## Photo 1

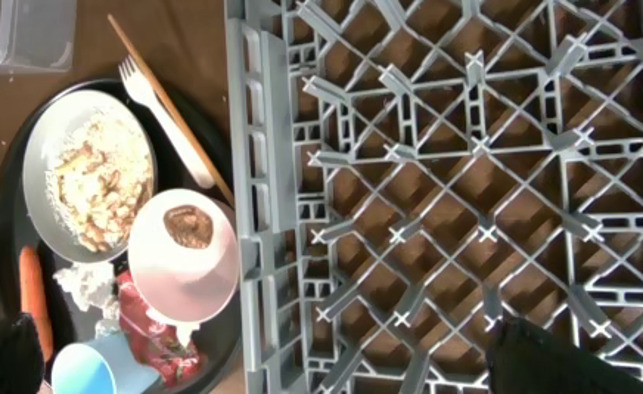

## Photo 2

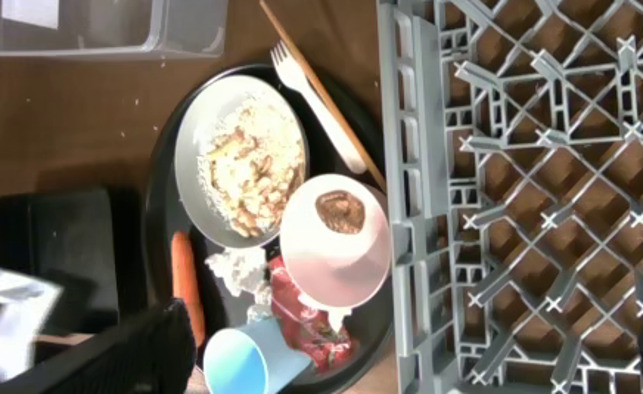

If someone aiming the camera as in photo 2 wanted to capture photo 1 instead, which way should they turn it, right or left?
right
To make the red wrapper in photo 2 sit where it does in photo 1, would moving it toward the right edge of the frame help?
no
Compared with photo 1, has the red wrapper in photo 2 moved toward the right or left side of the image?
right
